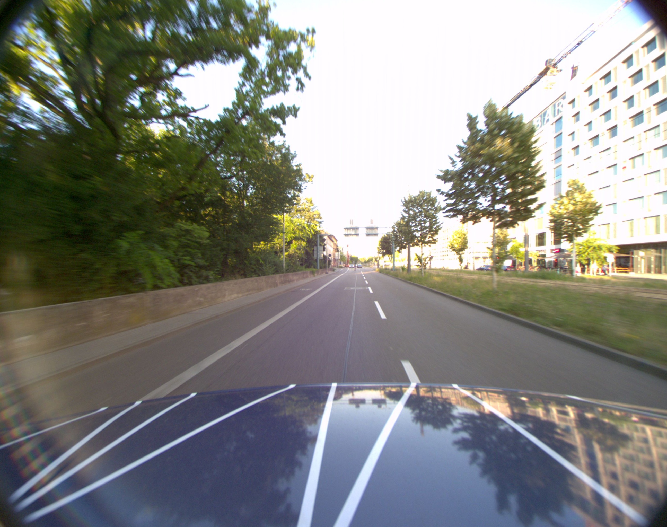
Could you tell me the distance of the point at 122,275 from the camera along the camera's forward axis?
5.94 meters

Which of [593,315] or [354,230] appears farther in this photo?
[354,230]

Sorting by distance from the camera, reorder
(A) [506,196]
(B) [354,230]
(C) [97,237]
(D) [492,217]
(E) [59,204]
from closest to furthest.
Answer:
(E) [59,204], (C) [97,237], (D) [492,217], (A) [506,196], (B) [354,230]

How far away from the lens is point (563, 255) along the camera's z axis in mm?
39878

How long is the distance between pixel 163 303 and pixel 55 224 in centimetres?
268

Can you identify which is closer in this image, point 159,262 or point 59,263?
point 59,263

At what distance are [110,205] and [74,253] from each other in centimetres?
142

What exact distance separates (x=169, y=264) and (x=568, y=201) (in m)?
26.0

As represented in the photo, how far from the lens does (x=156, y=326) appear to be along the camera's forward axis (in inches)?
243

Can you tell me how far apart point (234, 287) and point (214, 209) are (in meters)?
5.19

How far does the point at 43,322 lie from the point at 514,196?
523 inches

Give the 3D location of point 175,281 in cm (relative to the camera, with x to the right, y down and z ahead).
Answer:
(-532, 51, 780)

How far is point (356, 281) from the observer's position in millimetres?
21024

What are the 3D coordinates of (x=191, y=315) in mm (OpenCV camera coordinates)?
(-4573, 1553, 7449)

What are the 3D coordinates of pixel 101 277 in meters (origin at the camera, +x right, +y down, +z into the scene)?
(-5.78, 0.29, 5.79)

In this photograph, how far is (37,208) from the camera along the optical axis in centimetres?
475

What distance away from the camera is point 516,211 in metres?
8.87

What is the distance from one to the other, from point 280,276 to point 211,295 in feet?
25.1

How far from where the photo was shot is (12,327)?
360 cm

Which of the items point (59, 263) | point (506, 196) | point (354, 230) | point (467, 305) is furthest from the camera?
point (354, 230)

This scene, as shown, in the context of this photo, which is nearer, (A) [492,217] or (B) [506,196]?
(A) [492,217]

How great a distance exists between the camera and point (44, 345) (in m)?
3.96

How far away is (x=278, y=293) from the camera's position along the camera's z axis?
42.5 feet
